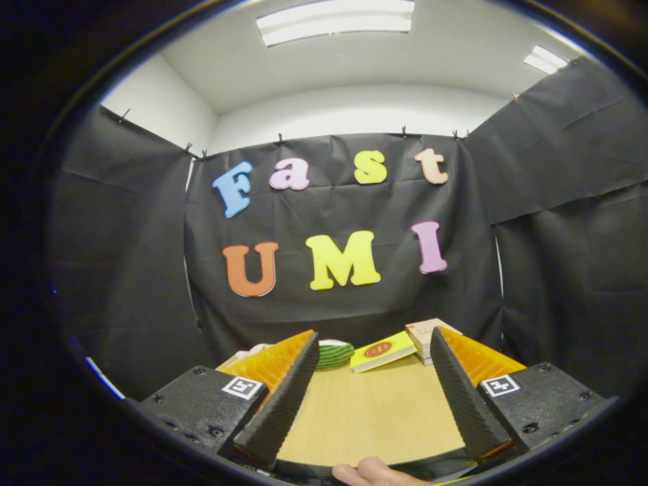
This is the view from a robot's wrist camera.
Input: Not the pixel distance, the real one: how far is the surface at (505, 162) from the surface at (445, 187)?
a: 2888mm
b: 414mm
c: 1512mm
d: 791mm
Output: b
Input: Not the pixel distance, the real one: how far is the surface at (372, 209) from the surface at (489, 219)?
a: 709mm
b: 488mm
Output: a
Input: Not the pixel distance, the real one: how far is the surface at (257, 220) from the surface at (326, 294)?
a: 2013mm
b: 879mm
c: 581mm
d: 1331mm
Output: c
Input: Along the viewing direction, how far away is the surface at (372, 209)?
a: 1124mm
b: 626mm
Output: a
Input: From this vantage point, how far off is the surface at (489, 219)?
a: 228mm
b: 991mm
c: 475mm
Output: b
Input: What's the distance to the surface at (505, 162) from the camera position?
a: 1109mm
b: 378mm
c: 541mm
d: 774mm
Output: d
